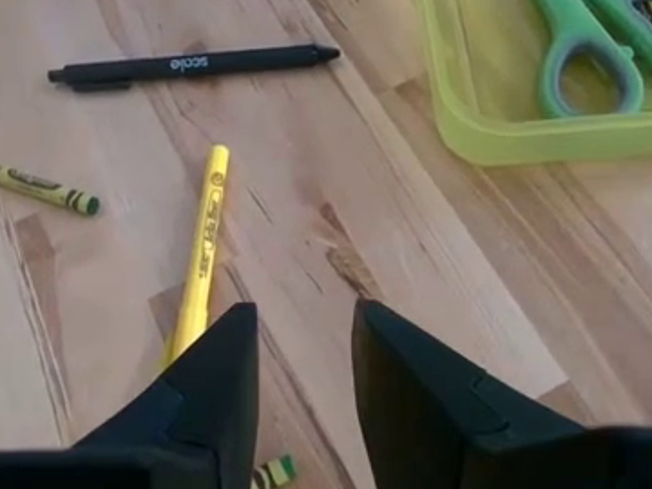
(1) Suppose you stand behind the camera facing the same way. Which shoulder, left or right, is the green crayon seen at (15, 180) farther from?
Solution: Right
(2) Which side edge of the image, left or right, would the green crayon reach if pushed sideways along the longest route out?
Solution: Right
